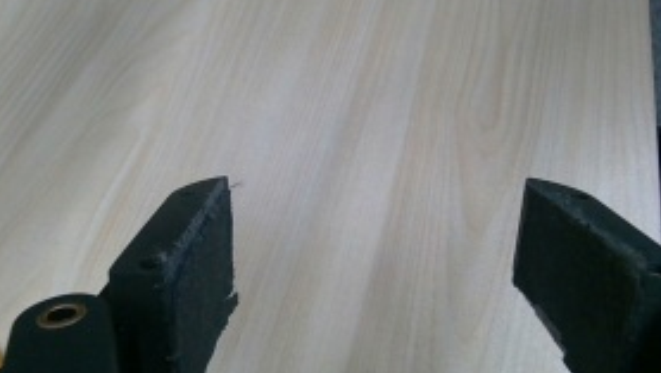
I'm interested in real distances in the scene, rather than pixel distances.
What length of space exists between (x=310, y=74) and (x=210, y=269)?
0.607 feet

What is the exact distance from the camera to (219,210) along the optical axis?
0.308 ft

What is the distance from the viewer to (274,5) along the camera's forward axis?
0.945 feet

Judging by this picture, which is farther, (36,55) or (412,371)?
(36,55)

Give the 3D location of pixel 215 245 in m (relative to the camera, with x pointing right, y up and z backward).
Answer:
(-0.020, -0.011, -0.092)

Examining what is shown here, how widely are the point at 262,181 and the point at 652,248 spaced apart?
0.173 meters

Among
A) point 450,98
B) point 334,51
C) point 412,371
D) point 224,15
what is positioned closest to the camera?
point 412,371

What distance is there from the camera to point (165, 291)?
2.79 inches

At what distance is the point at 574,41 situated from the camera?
25.6 centimetres

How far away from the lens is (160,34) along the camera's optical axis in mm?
283

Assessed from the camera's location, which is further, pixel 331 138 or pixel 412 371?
pixel 331 138

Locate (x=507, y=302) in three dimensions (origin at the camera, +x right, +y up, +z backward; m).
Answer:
(0.066, -0.043, -0.192)

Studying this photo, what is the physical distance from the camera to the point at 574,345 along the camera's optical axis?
83 mm

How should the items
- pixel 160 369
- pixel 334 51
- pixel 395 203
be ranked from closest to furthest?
pixel 160 369 < pixel 395 203 < pixel 334 51

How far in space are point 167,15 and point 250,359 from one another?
20.1cm

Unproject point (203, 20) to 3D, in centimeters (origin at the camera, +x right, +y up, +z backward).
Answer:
(-7.1, 9.3, -28.7)

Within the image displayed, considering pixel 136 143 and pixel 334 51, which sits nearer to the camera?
pixel 136 143

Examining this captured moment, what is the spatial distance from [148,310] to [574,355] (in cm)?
6.6

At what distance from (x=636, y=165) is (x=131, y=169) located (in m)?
0.222

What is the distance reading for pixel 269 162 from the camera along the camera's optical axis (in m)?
0.234

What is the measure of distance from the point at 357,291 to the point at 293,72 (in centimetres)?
11.9

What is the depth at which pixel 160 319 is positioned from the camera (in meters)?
0.071

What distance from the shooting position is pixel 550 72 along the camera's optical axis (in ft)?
0.811
